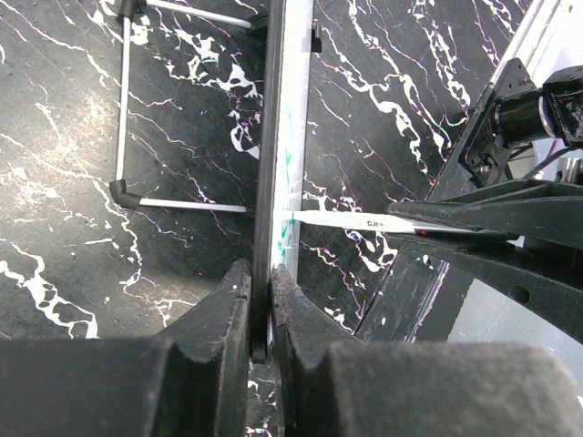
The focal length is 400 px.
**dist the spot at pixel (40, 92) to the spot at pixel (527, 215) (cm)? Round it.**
Straight line: 29 cm.

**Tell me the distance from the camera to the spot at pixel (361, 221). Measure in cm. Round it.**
It's about 23 cm away.

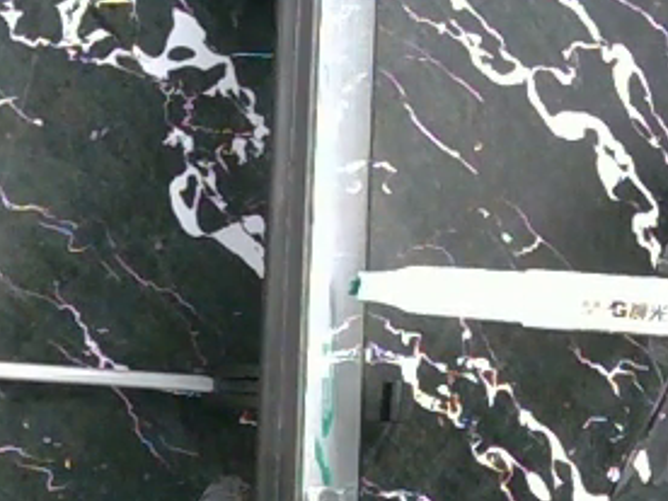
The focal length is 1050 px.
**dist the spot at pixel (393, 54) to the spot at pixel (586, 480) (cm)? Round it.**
Straight line: 18 cm.

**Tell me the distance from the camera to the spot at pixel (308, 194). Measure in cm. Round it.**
It's about 13 cm away.

